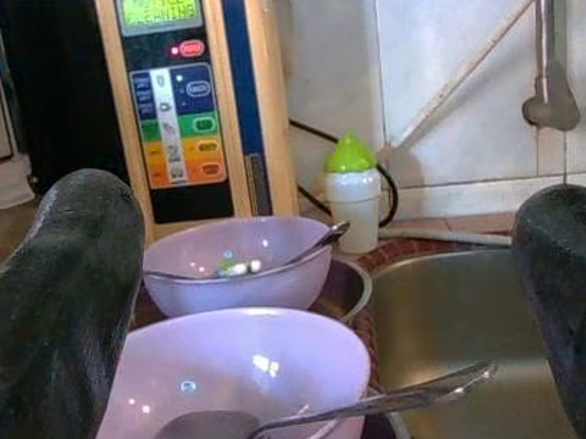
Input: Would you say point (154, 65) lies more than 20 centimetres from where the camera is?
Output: yep
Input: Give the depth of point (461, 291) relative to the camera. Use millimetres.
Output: The z-distance from the camera to point (461, 291) is 573 millimetres.
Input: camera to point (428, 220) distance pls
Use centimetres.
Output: Point (428, 220) lies at roughly 64.3 centimetres from the camera.
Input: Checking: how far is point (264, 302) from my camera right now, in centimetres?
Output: From the lens, point (264, 302) is about 36.9 centimetres away.
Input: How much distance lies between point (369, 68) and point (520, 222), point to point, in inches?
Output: In the real scene, point (369, 68) and point (520, 222) are separated by 21.2 inches, point to point.
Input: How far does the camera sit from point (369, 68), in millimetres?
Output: Seen from the camera, point (369, 68) lies at a depth of 616 millimetres.
